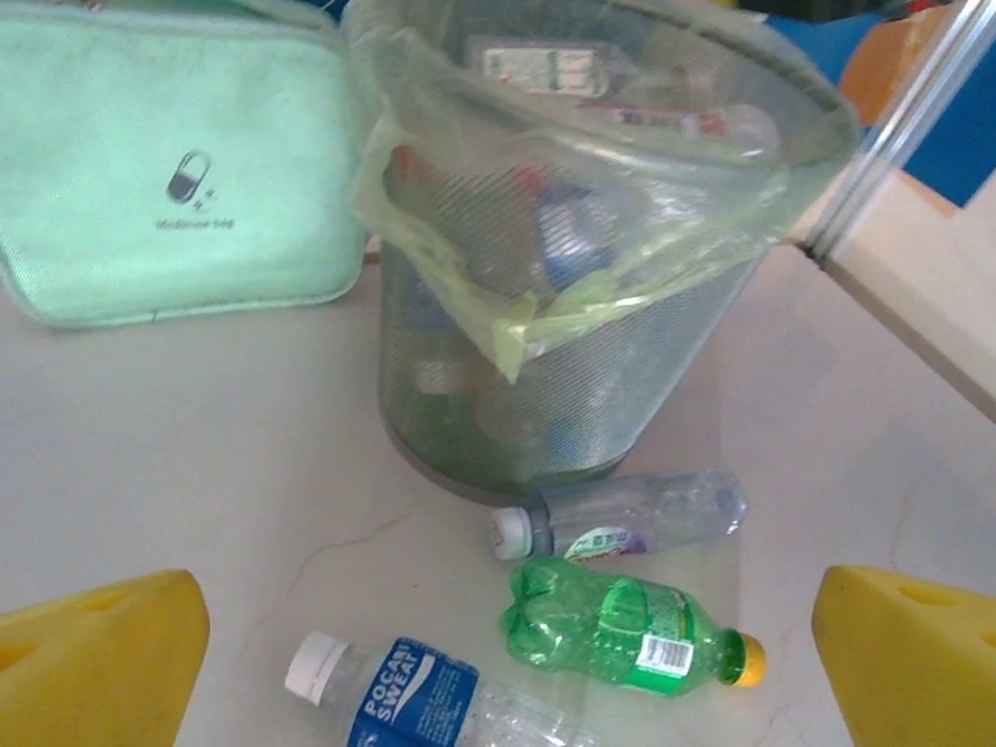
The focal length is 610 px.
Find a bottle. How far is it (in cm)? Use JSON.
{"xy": [406, 693], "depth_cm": 28.3}
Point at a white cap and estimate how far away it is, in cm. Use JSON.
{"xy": [316, 657], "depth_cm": 30.3}
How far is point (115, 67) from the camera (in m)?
0.36
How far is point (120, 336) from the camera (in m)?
0.48
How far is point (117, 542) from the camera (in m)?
0.36
